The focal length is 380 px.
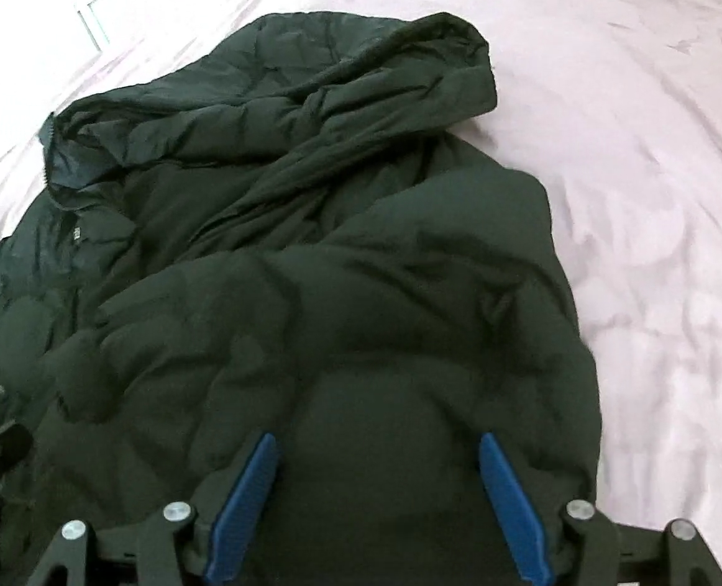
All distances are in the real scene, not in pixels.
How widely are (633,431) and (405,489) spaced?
13.7 centimetres

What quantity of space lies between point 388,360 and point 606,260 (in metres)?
0.166

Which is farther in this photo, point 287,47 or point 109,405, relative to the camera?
point 287,47

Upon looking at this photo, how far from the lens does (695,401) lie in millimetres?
148

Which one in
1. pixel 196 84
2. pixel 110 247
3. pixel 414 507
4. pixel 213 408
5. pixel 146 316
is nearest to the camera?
pixel 414 507

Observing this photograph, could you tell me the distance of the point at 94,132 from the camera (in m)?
0.275

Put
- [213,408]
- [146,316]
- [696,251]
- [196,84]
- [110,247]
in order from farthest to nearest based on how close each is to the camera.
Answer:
1. [196,84]
2. [110,247]
3. [696,251]
4. [146,316]
5. [213,408]

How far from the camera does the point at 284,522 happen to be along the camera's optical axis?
0.330ft

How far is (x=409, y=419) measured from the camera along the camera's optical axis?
118mm

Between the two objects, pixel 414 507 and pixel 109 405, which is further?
pixel 109 405

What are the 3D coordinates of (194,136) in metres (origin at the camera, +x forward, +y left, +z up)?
(0.278, 0.137, 0.132)

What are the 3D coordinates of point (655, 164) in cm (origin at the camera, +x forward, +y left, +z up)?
(22.9, -23.2, 11.3)

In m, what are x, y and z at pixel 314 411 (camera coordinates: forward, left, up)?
(0.123, 0.016, -0.039)

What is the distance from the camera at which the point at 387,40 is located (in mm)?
274

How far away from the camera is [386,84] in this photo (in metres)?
0.209

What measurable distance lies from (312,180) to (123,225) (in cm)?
15.3

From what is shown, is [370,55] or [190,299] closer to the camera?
[190,299]

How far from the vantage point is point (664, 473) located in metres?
0.135

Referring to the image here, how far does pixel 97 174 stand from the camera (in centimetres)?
27.8

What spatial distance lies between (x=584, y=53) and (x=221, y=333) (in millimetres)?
469

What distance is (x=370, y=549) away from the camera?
95 millimetres

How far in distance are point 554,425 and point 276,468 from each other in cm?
9.7

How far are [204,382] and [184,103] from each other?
294 millimetres
